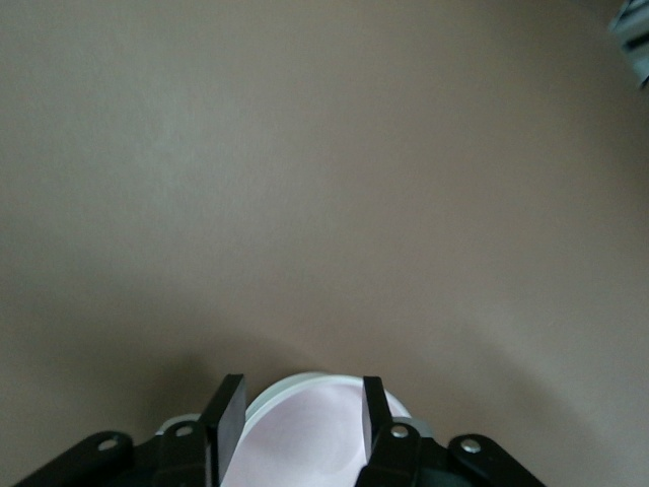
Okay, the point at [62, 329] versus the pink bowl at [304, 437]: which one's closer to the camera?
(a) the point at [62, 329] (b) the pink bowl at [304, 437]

(a) the point at [62, 329]

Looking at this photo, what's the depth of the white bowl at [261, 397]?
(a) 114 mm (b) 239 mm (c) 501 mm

(b) 239 mm

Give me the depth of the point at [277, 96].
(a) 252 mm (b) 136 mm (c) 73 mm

(a) 252 mm

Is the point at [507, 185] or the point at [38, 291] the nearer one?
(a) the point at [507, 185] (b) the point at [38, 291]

(b) the point at [38, 291]

